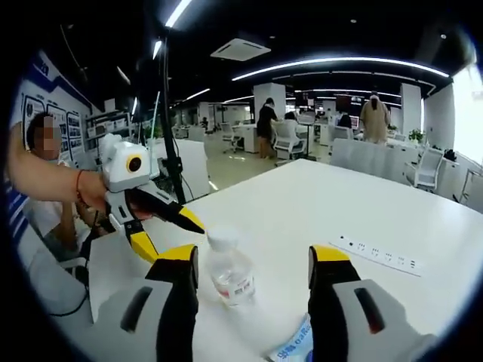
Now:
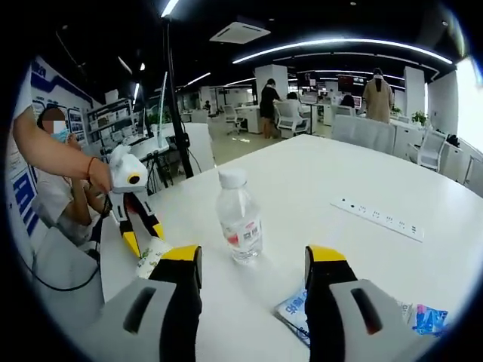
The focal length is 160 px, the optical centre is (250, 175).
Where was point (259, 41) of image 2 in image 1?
[260, 58]
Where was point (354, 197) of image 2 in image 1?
[352, 234]
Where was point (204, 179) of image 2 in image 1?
[196, 208]
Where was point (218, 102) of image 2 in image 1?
[216, 119]
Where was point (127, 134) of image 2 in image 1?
hidden
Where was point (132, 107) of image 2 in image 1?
[130, 117]
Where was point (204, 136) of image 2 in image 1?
[199, 157]
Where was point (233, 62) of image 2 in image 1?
[233, 79]
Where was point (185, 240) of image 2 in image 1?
hidden
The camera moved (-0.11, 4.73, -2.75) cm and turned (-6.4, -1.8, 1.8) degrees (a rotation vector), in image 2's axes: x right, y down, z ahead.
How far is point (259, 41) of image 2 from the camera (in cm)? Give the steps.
Same point in image 1: (260, 58)
Lens distortion: too large to triangulate
Depth ≈ 311.6 cm
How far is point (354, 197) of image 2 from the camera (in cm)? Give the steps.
Same point in image 1: (352, 234)
Lens distortion: too large to triangulate
Depth ≈ 37.7 cm
